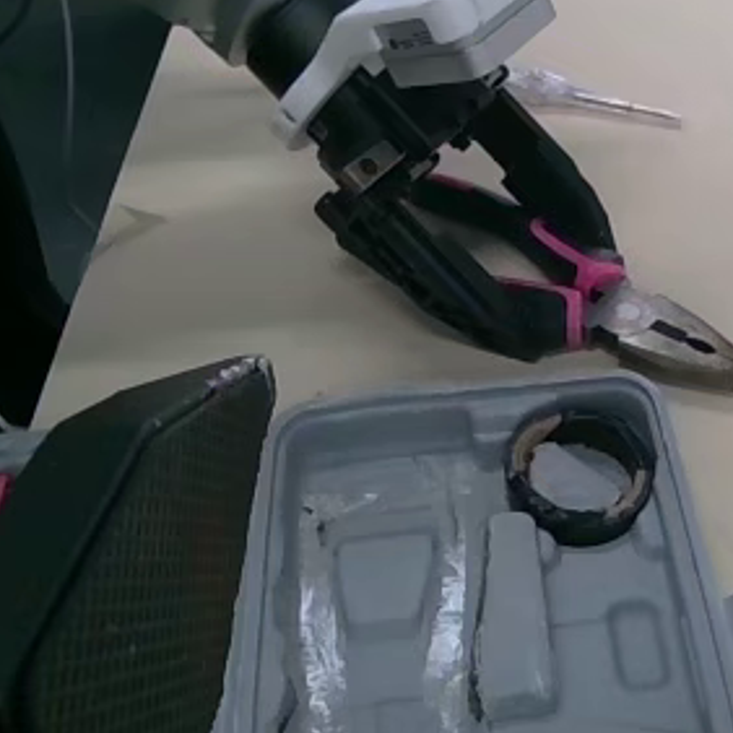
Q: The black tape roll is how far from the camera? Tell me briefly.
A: From the viewpoint of this photo, the black tape roll is 311 millimeters away.
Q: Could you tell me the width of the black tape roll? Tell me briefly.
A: To fit around the black tape roll, the fingers should spread 45 millimeters.
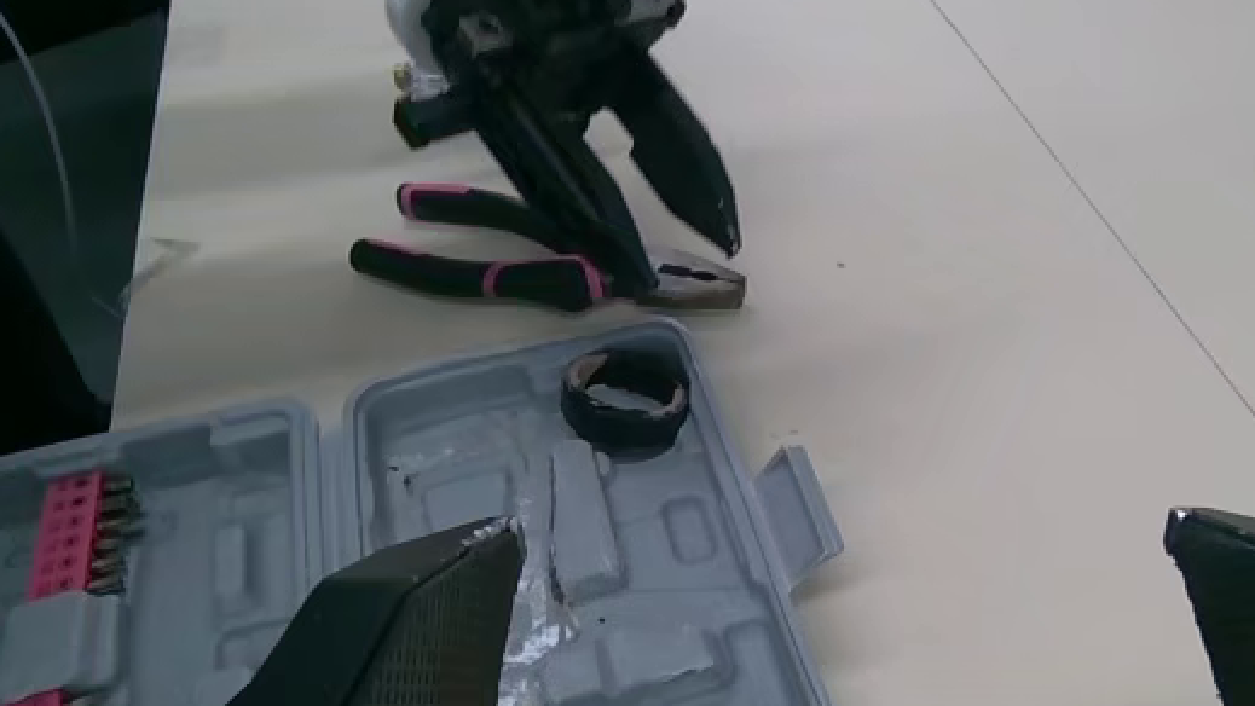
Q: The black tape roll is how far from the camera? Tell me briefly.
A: From the viewpoint of this photo, the black tape roll is 329 millimeters away.
